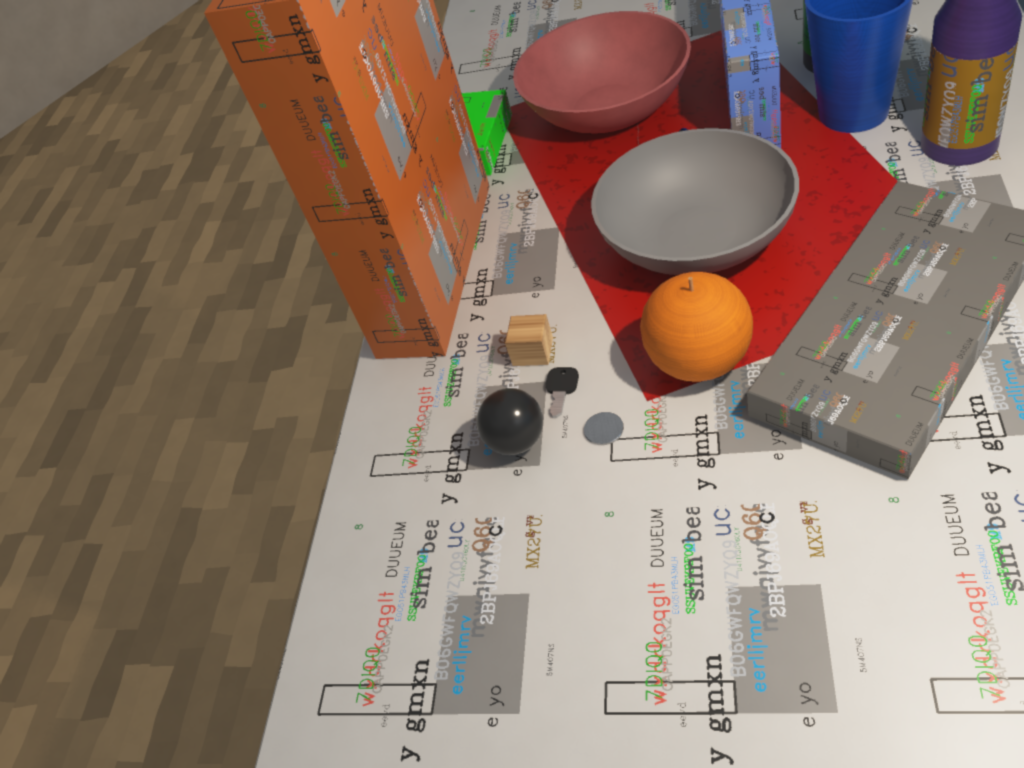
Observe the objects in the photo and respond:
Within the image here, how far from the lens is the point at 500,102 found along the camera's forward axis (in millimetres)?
841

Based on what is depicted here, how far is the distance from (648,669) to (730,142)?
0.407 metres

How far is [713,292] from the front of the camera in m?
0.583

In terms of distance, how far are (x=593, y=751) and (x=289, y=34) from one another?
0.403 metres

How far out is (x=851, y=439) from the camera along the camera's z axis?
1.793ft

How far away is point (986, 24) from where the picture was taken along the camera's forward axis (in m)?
0.618

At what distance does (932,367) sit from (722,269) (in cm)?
15.8

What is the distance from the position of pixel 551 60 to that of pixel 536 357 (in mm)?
343

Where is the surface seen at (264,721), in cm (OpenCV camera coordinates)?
(-39.4, 53.7, 152.0)

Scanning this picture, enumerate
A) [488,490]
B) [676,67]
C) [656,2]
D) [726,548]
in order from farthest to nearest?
[656,2]
[676,67]
[488,490]
[726,548]

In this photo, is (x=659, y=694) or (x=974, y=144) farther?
(x=974, y=144)

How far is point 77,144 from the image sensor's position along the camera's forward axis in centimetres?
291.8

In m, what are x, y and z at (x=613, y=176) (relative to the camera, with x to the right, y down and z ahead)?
(0.077, -0.157, 0.723)

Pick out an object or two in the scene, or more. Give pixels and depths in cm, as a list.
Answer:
- bowl [603,70]: 86.9 cm
- ball [509,421]: 58.7 cm

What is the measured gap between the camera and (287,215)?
95.21 inches

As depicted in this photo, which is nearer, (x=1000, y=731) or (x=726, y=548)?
(x=1000, y=731)

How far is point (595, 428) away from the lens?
2.014 ft

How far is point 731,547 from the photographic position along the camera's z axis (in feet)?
1.769
